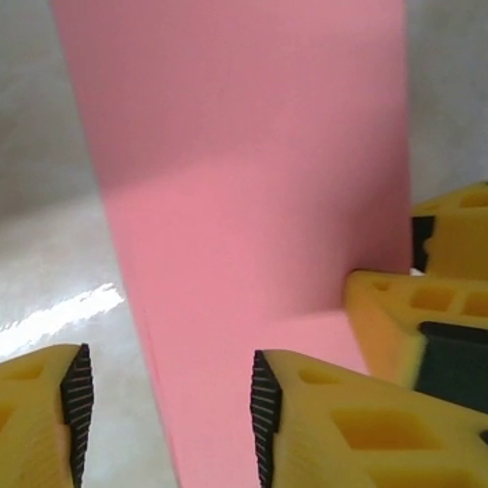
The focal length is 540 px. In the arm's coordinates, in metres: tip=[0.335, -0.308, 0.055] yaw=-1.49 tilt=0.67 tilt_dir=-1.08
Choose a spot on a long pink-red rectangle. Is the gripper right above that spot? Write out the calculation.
Long pink-red rectangle: pixel (233, 144)
Spot straight below the gripper: (72, 295)
Gap right in the image ≈ 0.046 m
Gap up in the image ≈ 0.032 m
Image right, in the arm's axes = (cos(yaw), sin(yaw)) = (cos(-1.49), sin(-1.49)) = (0.081, -0.997)
Image up, in the arm's axes = (-sin(yaw), cos(yaw)) = (0.997, 0.081)
Move = gap right * image right + gap up * image up = 0.046 * (0.081, -0.997) + 0.032 * (0.997, 0.081) = (0.036, -0.043) m
Goal = tip + move = (0.335, -0.308) + (0.036, -0.043) = (0.371, -0.351) m
Length of the move = sqrt(0.036^2 + (-0.043)^2) = 0.056 m
Lined up (within 0.02 m)? 0.056 >= 0.02, so no
